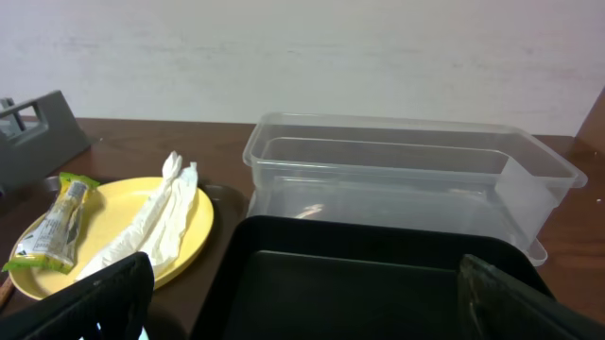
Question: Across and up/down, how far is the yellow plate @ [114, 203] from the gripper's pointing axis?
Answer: Left: 0.229 metres, down: 0.124 metres

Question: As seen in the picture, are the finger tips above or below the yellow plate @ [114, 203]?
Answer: Below

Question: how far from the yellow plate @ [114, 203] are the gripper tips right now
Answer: Roughly 0.361 metres

